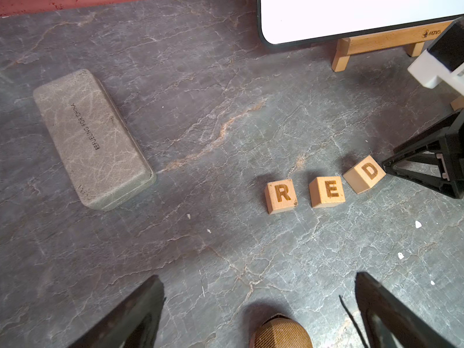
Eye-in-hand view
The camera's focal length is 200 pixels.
(1) Which of these two is further from the camera: the wooden stand at (411, 38), the light-wood letter block at (281, 199)?
Solution: The wooden stand.
(2) How far from the camera would you say the whiteboard is?
Solution: 10 inches.
(3) Give me a length estimate for the grey case.
Solution: 6 inches.
(4) i need the depth for the grey case
Solution: 8 inches.
